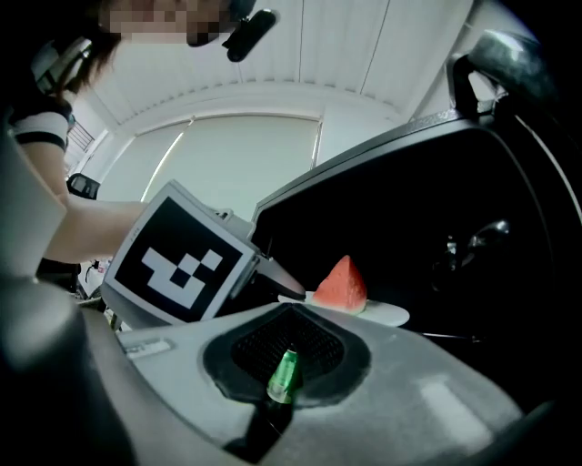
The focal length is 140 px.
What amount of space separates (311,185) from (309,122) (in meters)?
1.610

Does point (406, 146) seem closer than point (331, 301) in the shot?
Yes

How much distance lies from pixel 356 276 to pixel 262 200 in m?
0.223

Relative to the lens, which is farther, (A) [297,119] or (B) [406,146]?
(A) [297,119]

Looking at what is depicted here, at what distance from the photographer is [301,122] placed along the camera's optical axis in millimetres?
1266

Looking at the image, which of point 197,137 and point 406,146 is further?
point 197,137

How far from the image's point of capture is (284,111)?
50.11 inches

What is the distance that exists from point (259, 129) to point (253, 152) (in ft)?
1.203

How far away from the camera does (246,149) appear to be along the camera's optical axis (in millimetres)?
1110

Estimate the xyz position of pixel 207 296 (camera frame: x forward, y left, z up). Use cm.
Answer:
(6.6, 4.7, -3.6)

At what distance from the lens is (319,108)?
121.6cm

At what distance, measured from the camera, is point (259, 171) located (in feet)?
3.385

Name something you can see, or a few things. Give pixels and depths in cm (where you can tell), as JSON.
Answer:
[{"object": "plate", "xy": [390, 316]}, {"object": "wedge", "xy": [343, 285], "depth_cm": 14.0}]

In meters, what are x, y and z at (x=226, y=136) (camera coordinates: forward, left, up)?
(1.180, 0.677, 1.004)

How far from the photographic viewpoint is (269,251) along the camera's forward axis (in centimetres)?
25.7

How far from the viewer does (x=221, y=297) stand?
0.070 m

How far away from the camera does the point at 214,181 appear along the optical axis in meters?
0.998

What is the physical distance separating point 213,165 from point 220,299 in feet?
4.416
